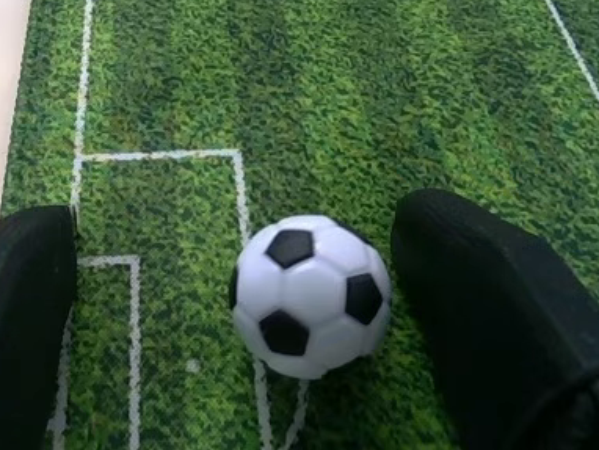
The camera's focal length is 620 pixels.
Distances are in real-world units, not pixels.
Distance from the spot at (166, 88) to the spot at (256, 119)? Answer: 1.9 centimeters
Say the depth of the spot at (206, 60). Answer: 12.7 centimeters
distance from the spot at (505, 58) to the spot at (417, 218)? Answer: 6.2 centimeters
